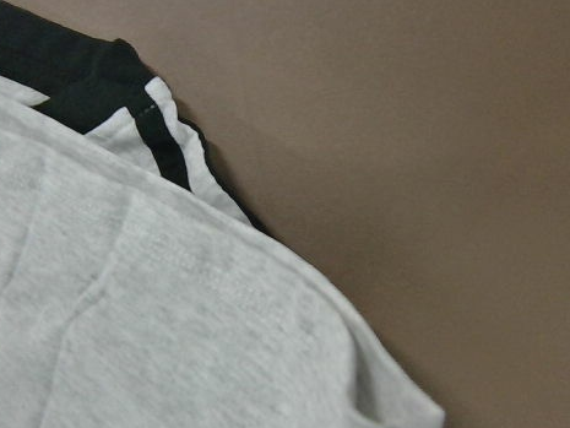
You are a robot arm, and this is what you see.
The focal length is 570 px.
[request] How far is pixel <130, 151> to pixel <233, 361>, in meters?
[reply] roughly 0.092 meters
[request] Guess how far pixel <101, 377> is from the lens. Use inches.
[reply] Roughly 8.8 inches from the viewpoint.
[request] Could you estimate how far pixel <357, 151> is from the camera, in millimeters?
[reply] Looks like 214 millimeters.
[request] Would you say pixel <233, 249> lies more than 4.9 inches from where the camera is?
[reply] yes
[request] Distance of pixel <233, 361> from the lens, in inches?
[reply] I'd estimate 8.1 inches.
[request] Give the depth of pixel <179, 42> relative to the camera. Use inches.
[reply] Roughly 8.9 inches.
